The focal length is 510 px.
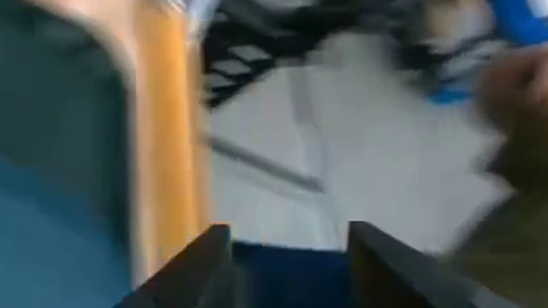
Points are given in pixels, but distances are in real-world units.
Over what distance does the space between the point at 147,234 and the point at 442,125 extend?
4.028m

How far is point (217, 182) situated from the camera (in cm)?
189.0

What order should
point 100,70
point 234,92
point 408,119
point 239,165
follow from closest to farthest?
point 100,70 → point 234,92 → point 239,165 → point 408,119

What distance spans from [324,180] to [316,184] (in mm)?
76

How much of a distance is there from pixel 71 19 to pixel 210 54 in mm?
324

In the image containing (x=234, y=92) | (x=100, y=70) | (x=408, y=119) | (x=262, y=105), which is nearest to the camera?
(x=100, y=70)

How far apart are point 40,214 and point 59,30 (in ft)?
0.673

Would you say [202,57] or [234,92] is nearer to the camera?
[202,57]

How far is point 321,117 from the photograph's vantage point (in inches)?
107.72

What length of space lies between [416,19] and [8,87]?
377.3 cm

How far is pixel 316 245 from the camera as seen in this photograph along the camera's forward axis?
85.37 inches

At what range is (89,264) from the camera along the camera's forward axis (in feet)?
1.234

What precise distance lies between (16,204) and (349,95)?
2872 millimetres

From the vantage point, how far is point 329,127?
2.748 metres

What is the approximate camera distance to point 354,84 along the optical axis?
128.69 inches

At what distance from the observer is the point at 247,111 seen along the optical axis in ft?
7.390

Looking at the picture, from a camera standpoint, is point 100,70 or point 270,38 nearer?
point 100,70

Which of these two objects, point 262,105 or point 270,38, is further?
point 262,105

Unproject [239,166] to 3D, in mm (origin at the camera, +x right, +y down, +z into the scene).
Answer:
(-142, 50, 2032)

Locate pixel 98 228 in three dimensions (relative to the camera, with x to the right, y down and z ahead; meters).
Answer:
(-0.133, 0.056, 0.379)

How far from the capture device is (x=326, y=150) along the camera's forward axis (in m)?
2.599

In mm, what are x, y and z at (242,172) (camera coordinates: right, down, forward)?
(-129, 75, 2027)

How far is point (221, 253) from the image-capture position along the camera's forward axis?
89 mm
